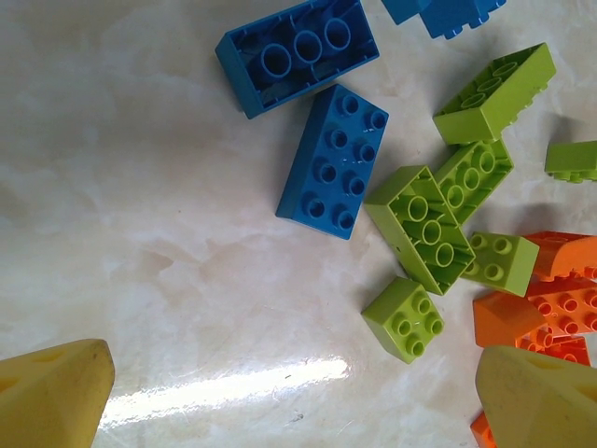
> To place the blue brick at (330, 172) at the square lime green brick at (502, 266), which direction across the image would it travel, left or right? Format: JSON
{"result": "right"}
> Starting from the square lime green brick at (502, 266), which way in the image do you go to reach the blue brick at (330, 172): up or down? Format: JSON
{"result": "up"}
